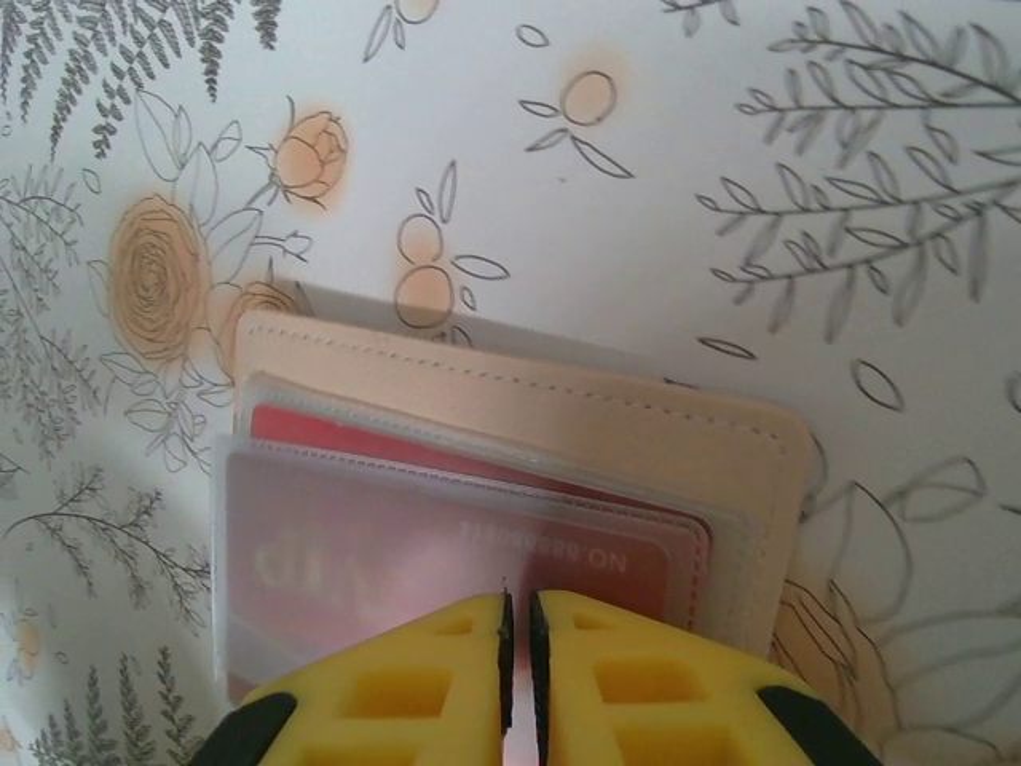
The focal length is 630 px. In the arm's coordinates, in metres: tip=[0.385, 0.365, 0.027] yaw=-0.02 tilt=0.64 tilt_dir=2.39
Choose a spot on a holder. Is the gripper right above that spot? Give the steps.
Holder: at (527, 399)
Where the gripper would land: (553, 597)
Offset right in the image ≈ -0.001 m
Offset up in the image ≈ 0.033 m
Image right, in the arm's axes = (cos(yaw), sin(yaw)) = (cos(-0.02), sin(-0.02)) = (1.000, -0.020)
Image up, in the arm's axes = (-sin(yaw), cos(yaw)) = (0.020, 1.000)
Move = offset right * image right + offset up * image up = -0.001 * (1.000, -0.020) + 0.033 * (0.020, 1.000) = (0.000, 0.033) m
New position = tip + move = (0.385, 0.365) + (0.000, 0.033) = (0.385, 0.398) m
Distance to move = sqrt(0.000^2 + 0.033^2) = 0.033 m
Lined up (within 0.02 m)? 0.033 >= 0.02, so no
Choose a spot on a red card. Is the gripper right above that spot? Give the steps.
Red card: at (479, 551)
Where the gripper would land: (553, 597)
Offset right in the image ≈ -0.009 m
Offset up in the image ≈ 0.009 m
Image right, in the arm's axes = (cos(yaw), sin(yaw)) = (cos(-0.02), sin(-0.02)) = (1.000, -0.020)
Image up, in the arm's axes = (-sin(yaw), cos(yaw)) = (0.020, 1.000)
Move = offset right * image right + offset up * image up = -0.009 * (1.000, -0.020) + 0.009 * (0.020, 1.000) = (-0.009, 0.009) m
New position = tip + move = (0.385, 0.365) + (-0.009, 0.009) = (0.376, 0.374) m
Distance to move = sqrt((-0.009)^2 + 0.009^2) = 0.013 m
Lined up (within 0.02 m)? 0.013 < 0.02, so yes
